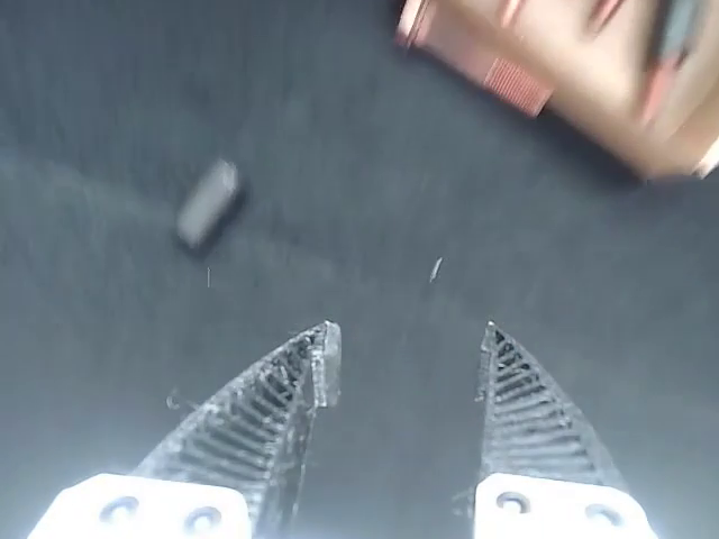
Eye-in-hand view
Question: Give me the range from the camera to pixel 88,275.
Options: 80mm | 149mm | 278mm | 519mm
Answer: 278mm

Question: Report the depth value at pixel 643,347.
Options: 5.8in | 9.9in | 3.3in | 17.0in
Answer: 9.9in

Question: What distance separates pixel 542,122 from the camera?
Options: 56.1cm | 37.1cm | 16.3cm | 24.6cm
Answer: 24.6cm

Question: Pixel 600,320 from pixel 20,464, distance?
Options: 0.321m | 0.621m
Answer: 0.321m

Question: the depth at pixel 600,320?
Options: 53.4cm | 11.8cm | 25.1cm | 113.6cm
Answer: 25.1cm

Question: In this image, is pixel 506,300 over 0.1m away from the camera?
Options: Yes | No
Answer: Yes

